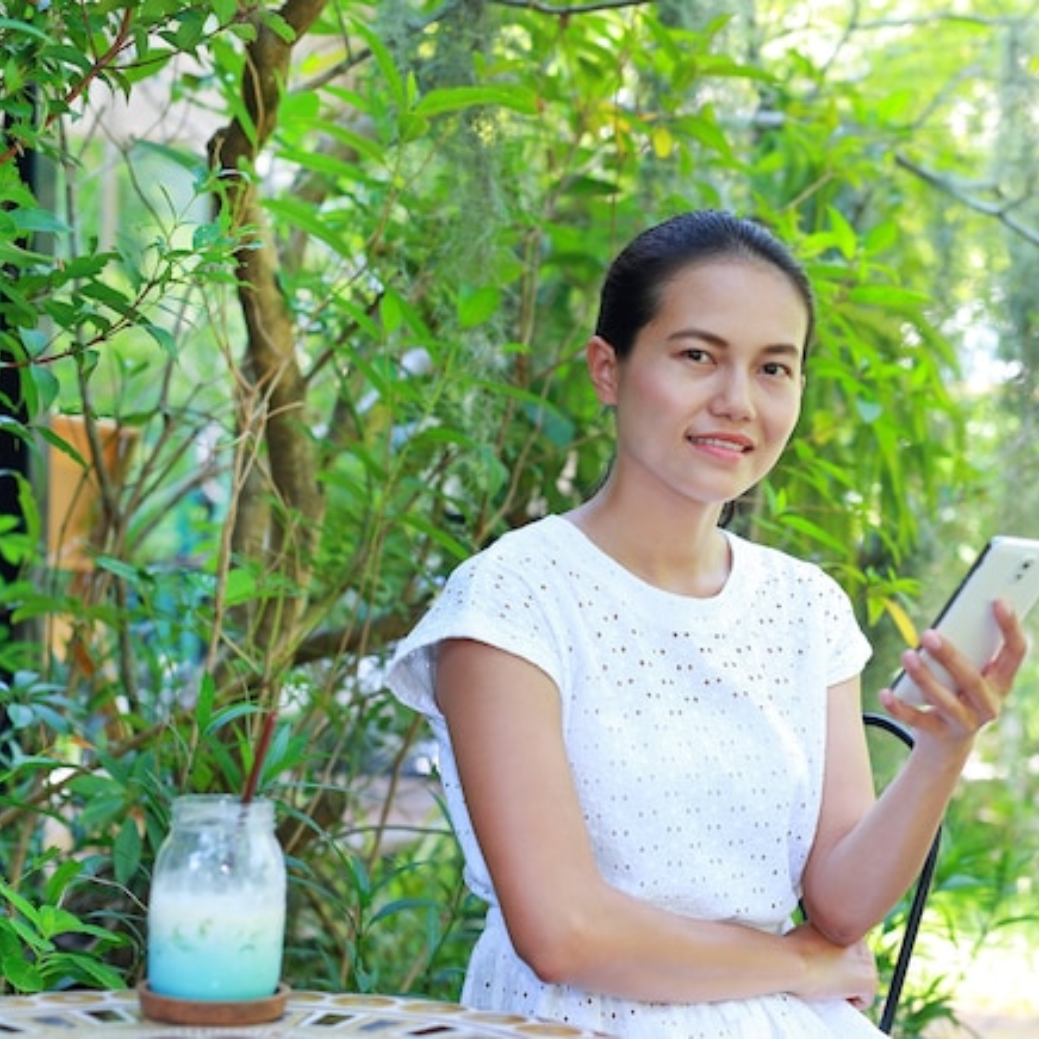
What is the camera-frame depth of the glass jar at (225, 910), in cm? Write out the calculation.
Opposite edges: (222, 794), (212, 1001)
Real span parallel to the image plane ≈ 13.2 cm
Span in pixels = √((222 - 212)² + (1001 - 794)²) = 207 px
Focal length ≈ 1920 px
Distance from the camera = focal length × real span / span in pixels = 1920 × 13.2 / 207 = 122.4 cm
